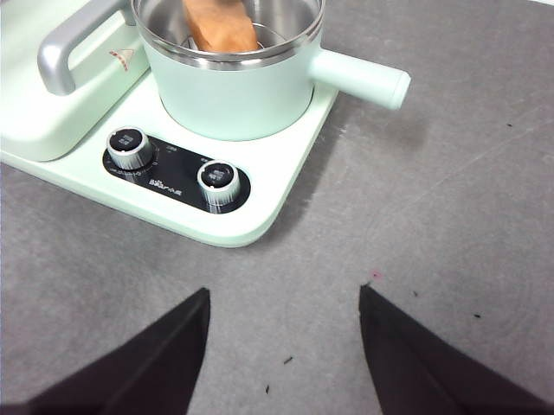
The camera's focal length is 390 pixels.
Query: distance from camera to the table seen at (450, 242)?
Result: Along the camera's viewing axis, the table seen at (450, 242) is 37.4 cm out.
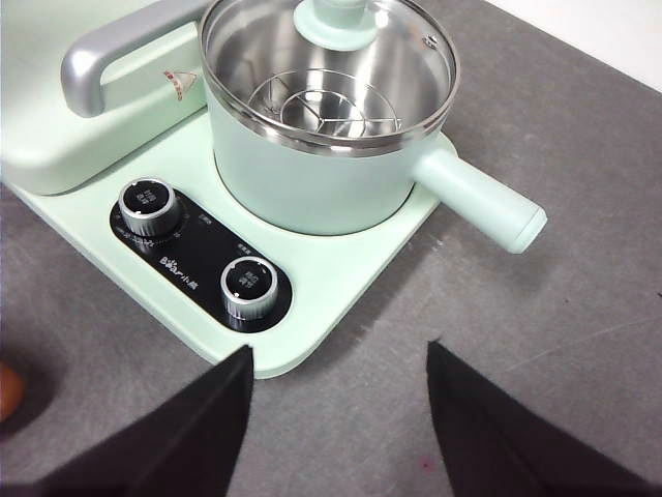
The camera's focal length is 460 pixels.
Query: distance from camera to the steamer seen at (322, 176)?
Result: Along the camera's viewing axis, the steamer seen at (322, 176) is 26.5 cm out.
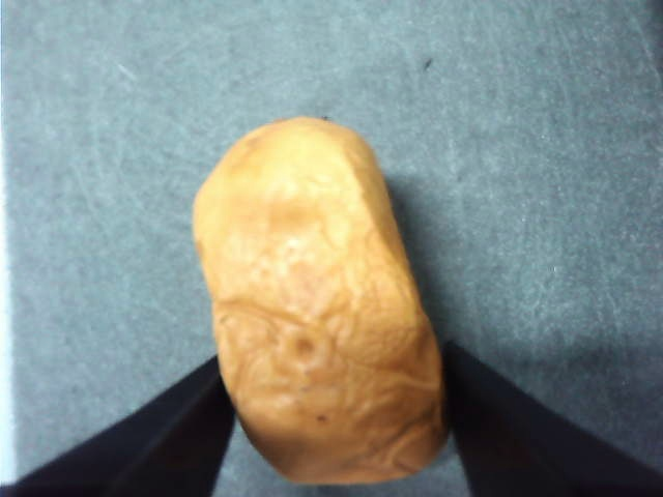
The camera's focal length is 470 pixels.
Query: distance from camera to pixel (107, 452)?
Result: Along the camera's viewing axis, pixel (107, 452) is 7.4 cm out.
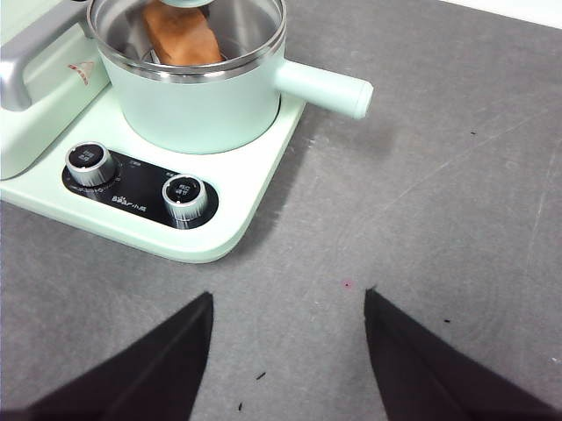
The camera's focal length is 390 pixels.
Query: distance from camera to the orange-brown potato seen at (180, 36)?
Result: Along the camera's viewing axis, the orange-brown potato seen at (180, 36) is 32.2 cm out.
